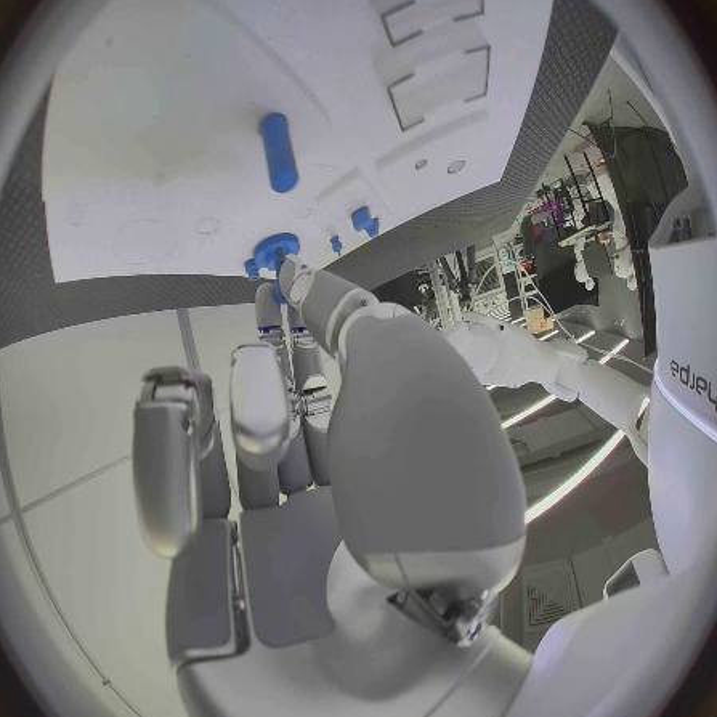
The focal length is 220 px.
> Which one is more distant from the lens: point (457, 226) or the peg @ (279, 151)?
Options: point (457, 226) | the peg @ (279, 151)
point (457, 226)
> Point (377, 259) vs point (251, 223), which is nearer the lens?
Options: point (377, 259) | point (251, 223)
point (251, 223)
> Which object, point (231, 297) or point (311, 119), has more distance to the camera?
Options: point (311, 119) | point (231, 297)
point (231, 297)
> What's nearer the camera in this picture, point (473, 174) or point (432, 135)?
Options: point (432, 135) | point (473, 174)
point (432, 135)
